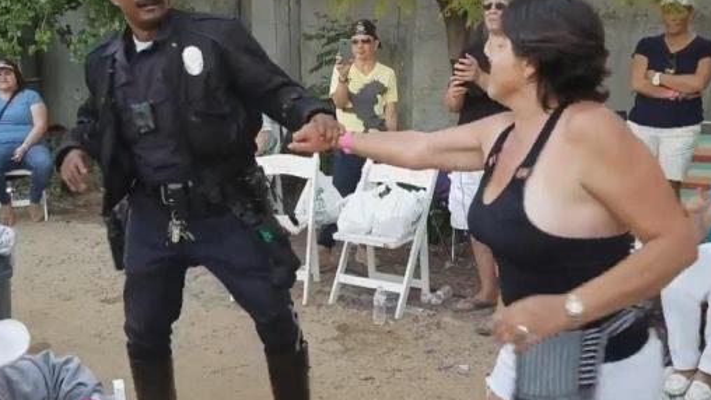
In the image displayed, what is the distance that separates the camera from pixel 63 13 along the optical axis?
8742mm

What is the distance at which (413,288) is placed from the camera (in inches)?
231

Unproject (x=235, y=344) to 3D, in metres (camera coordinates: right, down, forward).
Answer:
(-0.68, 0.82, 4.95)

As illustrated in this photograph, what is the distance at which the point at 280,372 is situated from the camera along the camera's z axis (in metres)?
3.36

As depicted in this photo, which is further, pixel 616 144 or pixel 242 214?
pixel 242 214

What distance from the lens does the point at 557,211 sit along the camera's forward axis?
2013 mm

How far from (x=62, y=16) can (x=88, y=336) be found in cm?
514

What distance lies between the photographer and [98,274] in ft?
20.6

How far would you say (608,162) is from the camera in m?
1.93

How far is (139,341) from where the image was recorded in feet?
11.2

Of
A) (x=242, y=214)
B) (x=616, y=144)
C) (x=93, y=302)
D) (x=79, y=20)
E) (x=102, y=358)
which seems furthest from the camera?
(x=79, y=20)

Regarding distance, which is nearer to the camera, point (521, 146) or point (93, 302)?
point (521, 146)

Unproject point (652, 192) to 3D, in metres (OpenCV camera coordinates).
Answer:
(0.64, -0.02, 1.91)

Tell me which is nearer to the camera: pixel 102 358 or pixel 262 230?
pixel 262 230

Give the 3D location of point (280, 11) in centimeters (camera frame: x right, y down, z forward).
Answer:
(-76, -192, 893)

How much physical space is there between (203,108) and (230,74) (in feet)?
0.57

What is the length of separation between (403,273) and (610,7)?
2697mm

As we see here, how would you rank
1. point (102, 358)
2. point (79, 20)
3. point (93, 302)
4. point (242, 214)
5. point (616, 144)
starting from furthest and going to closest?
point (79, 20), point (93, 302), point (102, 358), point (242, 214), point (616, 144)

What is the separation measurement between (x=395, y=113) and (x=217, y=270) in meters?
3.12

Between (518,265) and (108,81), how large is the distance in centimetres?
182

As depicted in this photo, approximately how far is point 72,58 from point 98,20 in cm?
76

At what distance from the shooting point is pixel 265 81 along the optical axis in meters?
3.20

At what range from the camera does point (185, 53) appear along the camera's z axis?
124 inches
